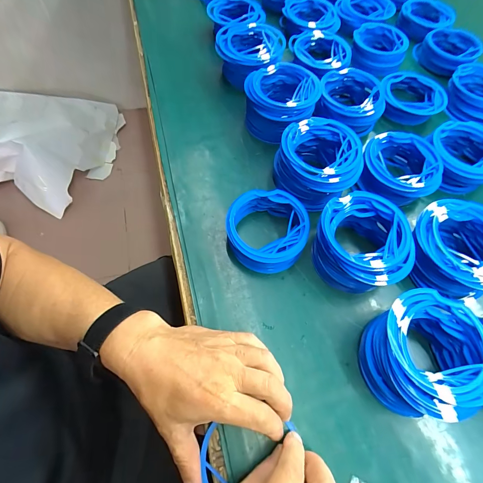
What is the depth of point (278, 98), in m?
0.406
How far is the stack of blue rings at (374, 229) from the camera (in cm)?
34.3
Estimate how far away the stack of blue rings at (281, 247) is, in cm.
35.7
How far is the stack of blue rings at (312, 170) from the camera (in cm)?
38.8
